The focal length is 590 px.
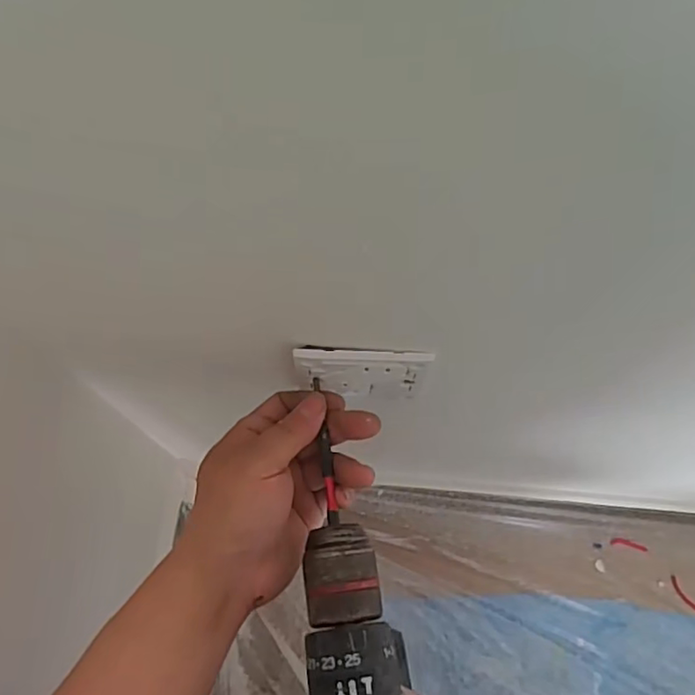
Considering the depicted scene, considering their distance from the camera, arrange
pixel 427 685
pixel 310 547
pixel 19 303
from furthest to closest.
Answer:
pixel 427 685
pixel 19 303
pixel 310 547

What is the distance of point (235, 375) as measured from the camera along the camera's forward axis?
580 millimetres

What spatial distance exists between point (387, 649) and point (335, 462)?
0.104 meters

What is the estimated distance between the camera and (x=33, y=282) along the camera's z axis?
1.345 feet

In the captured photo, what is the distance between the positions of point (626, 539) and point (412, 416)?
0.983 feet

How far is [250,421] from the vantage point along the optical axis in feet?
1.196

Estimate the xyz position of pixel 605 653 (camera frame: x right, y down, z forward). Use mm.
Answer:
(291, 345, 667)

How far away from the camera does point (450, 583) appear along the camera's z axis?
695 millimetres

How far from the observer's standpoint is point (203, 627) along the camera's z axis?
0.309 m

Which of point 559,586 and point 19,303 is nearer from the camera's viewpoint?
point 19,303

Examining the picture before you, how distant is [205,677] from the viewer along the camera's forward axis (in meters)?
0.306

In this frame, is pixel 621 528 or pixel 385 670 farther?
pixel 621 528

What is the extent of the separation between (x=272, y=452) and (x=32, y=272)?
0.219m

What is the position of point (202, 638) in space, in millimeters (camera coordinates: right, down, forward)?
(-75, 151, 307)

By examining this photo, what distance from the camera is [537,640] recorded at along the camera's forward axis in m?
0.671

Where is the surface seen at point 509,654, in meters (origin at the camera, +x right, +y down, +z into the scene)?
(0.184, 0.348, 0.669)

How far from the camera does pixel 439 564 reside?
2.294 feet

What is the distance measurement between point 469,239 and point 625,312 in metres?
0.302

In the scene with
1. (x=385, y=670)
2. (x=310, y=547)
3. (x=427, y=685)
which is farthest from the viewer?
(x=427, y=685)

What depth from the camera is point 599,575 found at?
2.319 feet

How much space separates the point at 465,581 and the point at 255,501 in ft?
1.535

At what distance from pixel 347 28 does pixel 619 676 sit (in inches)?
29.71

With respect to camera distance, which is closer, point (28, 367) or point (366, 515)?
point (28, 367)
